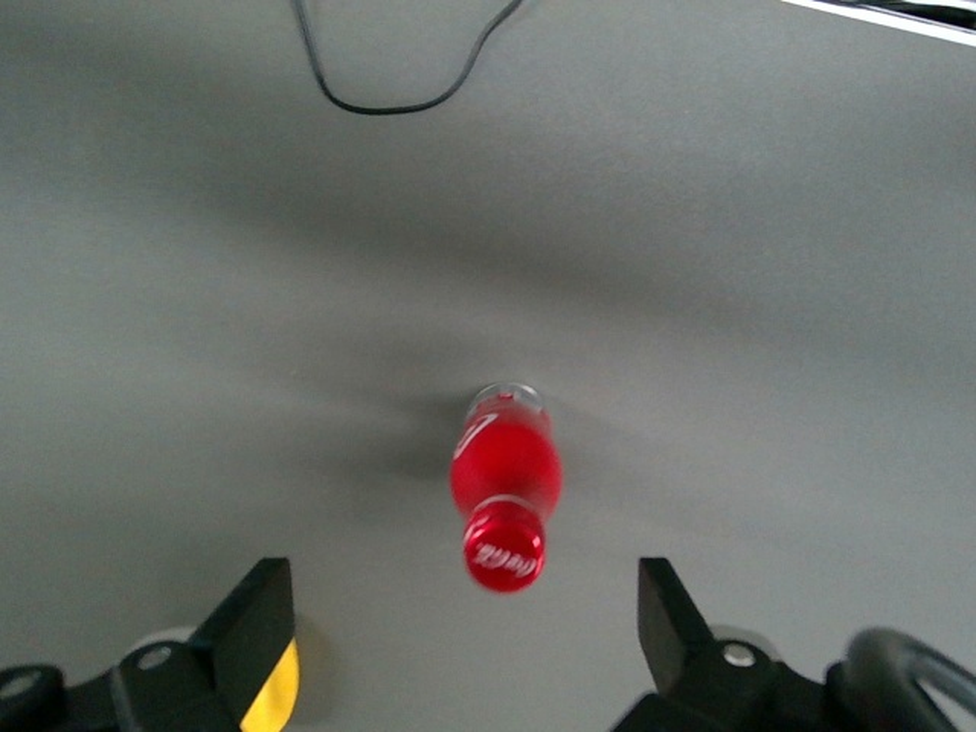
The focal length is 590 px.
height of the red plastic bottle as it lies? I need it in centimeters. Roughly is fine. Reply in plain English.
As it sits, the red plastic bottle is 18 cm tall.
